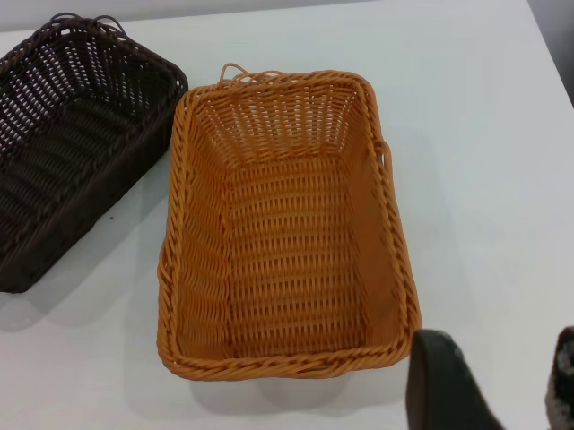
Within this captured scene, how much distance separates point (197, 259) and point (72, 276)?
0.145 metres

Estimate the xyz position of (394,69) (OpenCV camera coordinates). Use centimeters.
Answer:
(14.0, -18.9, 68.7)

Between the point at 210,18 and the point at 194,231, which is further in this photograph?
the point at 210,18

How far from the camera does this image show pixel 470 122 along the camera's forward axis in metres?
0.629

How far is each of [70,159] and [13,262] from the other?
189 mm

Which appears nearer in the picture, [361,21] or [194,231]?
[194,231]

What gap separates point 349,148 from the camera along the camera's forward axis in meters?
0.599

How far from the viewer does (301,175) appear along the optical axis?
609mm

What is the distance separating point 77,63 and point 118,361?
41.9cm

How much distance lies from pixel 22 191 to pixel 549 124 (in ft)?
2.005

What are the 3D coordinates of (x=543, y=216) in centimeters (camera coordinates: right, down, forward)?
(26.2, -0.4, 55.4)

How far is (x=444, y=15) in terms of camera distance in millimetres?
730

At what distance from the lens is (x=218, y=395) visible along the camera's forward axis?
1.574ft

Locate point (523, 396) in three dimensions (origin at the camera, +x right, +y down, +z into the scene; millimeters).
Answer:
(203, 149, 464)

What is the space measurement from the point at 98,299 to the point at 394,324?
292 mm

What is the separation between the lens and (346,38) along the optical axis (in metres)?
0.726

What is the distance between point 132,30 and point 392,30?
1.201 feet

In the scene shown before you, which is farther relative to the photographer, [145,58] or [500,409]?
[145,58]

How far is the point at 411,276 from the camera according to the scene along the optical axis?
0.435 metres

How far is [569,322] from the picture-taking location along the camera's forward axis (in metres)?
0.493

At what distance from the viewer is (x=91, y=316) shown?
53.1 centimetres
